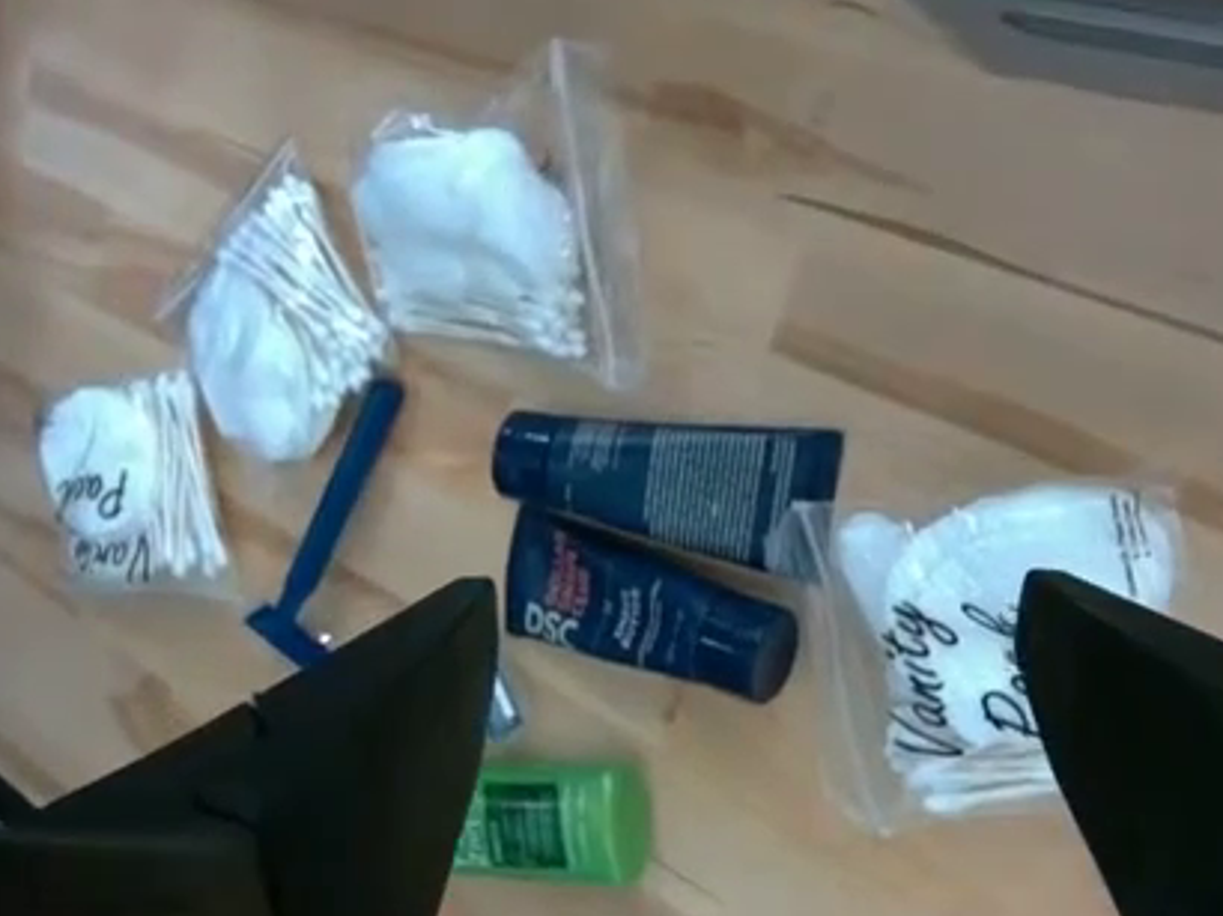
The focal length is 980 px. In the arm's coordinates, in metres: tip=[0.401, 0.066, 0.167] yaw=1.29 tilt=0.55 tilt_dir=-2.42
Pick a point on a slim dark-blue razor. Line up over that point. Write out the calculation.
Slim dark-blue razor: pixel (338, 514)
Spot straight below the gripper: (1010, 500)
Gap right in the image ≈ -0.232 m
Gap up in the image ≈ -0.017 m
Image right, in the arm's axes = (cos(yaw), sin(yaw)) = (cos(1.29), sin(1.29)) = (0.277, 0.961)
Image up, in the arm's axes = (-sin(yaw), cos(yaw)) = (-0.961, 0.277)
Move = gap right × image right + gap up × image up = -0.232 × (0.277, 0.961) + (-0.017) × (-0.961, 0.277) = (-0.048, -0.228) m
Target = tip + move = (0.401, 0.066) + (-0.048, -0.228) = (0.353, -0.162) m
Distance to move = √((-0.048)² + (-0.228)²) = 0.233 m
Lined up before the move (within 0.02 m)? 0.233 ≥ 0.02, so no
